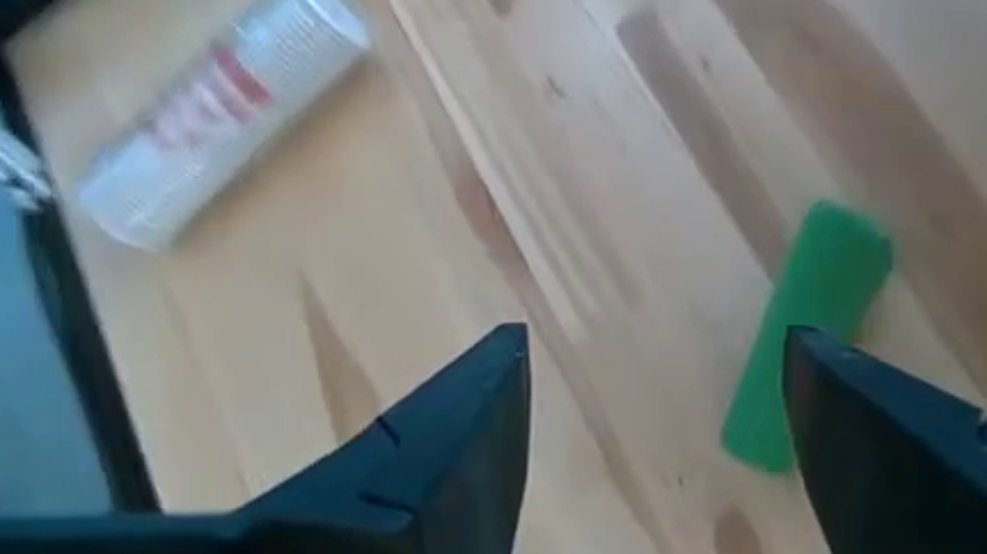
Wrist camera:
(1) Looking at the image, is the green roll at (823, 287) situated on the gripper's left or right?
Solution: Right for the green roll at (823, 287).
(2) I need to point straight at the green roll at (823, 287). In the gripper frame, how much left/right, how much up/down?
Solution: Shift 0.073 meters right and 0.063 meters down.
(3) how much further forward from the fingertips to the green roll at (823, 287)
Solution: Approximately 0.155 meters.
